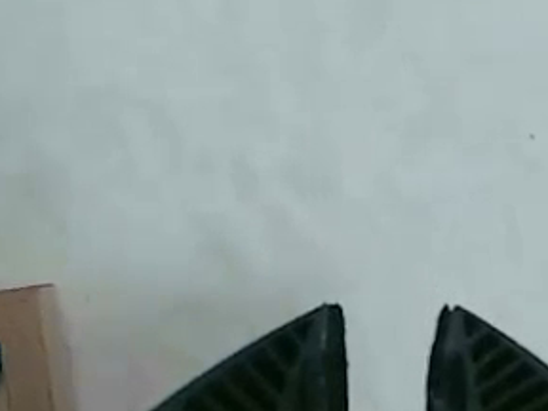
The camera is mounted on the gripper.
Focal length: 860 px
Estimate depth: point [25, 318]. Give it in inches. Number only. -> 7.2
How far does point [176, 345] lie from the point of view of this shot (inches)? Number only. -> 7.1
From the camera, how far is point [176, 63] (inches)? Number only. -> 7.3
